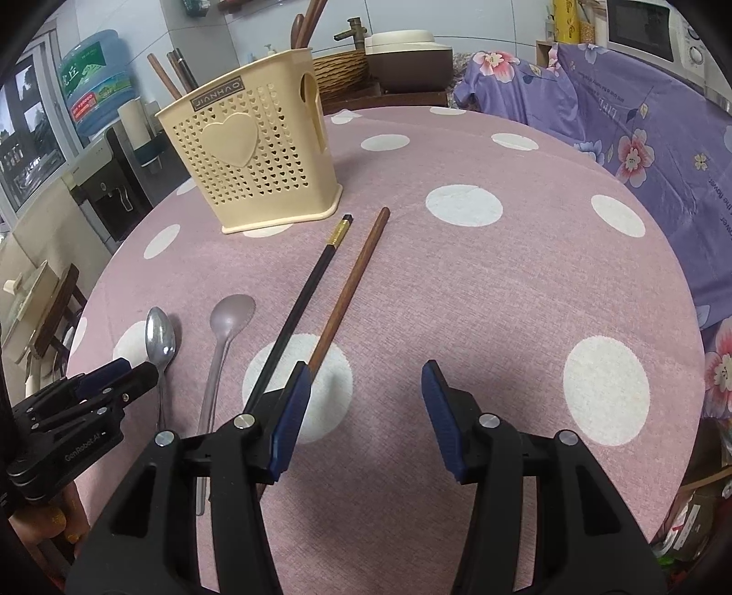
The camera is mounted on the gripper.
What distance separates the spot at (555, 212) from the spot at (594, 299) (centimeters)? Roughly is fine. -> approx 10 centimeters
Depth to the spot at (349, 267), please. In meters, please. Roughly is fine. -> I'd estimate 0.21 meters.
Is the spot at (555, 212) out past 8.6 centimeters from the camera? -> Yes.
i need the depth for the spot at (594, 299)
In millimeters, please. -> 147 millimeters.
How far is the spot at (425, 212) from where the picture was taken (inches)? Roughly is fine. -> Approximately 9 inches.
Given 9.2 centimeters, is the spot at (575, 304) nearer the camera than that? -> No.
